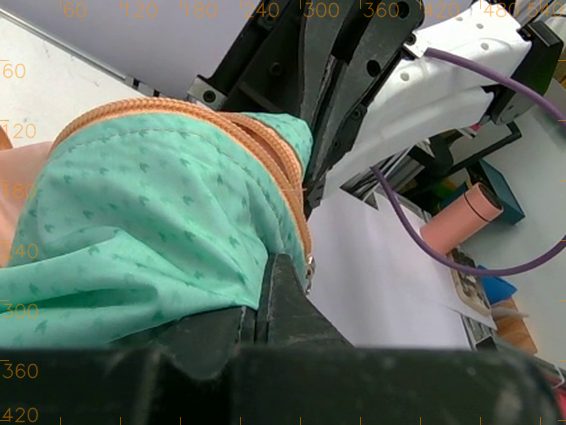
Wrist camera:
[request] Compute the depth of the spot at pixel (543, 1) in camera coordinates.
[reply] 682 mm
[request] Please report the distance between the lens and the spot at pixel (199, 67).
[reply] 703 mm
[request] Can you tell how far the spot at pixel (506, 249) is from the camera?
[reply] 2573 mm
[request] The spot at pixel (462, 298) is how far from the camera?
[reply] 855 mm
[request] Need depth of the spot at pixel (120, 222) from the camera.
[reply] 114 mm
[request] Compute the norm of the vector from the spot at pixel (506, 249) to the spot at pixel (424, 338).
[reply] 2089 mm
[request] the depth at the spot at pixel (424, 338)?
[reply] 704 mm
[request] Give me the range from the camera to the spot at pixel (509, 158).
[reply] 2809 mm
